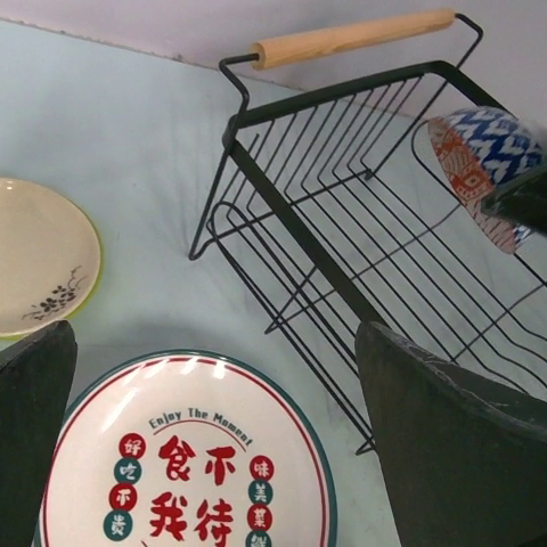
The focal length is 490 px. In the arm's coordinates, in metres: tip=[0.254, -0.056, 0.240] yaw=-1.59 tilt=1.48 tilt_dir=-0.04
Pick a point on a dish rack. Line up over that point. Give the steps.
Dish rack: pixel (348, 238)
Going straight down, the gripper lands at: (126, 479)
Offset right in the image ≈ 0.204 m
Offset up in the image ≈ 0.248 m
Image right, in the arm's axes = (cos(yaw), sin(yaw)) = (cos(-1.59), sin(-1.59)) = (-0.019, -1.000)
Image up, in the arm's axes = (-sin(yaw), cos(yaw)) = (1.000, -0.019)
Move = offset right · image right + offset up · image up = 0.204 · (-0.019, -1.000) + 0.248 · (1.000, -0.019) = (0.244, -0.209) m
Goal = tip + move = (0.254, -0.056) + (0.244, -0.209) = (0.498, -0.265) m
Length of the move = √(0.244² + (-0.209)²) = 0.321 m
Lined up to begin with (within 0.02 m)? 0.321 ≥ 0.02, so no
